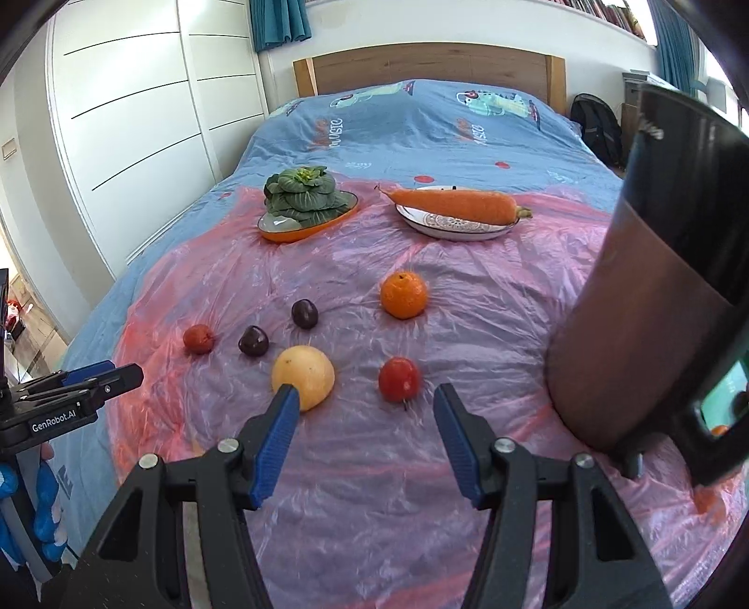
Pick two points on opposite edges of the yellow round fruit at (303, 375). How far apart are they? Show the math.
Real span ≈ 4.8 cm
Endpoints: (277, 358), (329, 393)
Span in pixels = √((329 - 277)² + (393 - 358)²) = 63 px
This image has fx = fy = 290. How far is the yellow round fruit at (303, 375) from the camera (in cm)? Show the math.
Distance = focal length × real span / span in pixels = 290 × 4.8 / 63 = 22.1 cm
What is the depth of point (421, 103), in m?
0.829
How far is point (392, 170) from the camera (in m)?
0.595
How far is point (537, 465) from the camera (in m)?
0.063
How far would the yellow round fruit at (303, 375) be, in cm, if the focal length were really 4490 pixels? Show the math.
Distance = focal length × real span / span in pixels = 4490 × 4.8 / 63 = 342.1 cm
